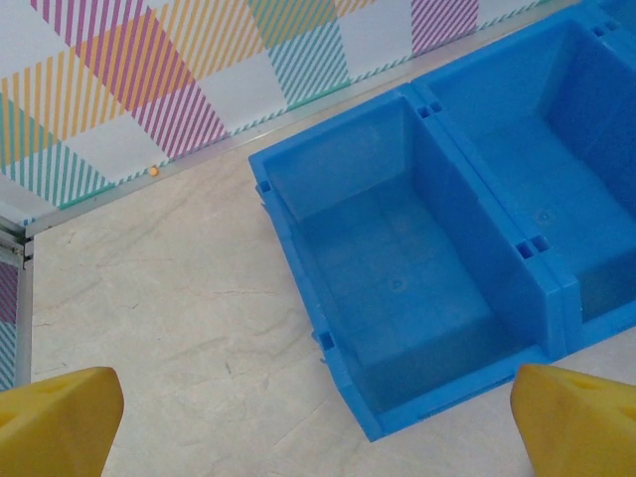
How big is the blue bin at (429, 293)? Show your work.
Actual span ≈ 24.0 cm
Edges: (348, 111), (475, 394)
Span in the image = √((475 − 348)² + (394 − 111)²) = 310 px
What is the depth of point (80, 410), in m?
0.08
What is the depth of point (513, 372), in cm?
27.5
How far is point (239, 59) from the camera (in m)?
0.44
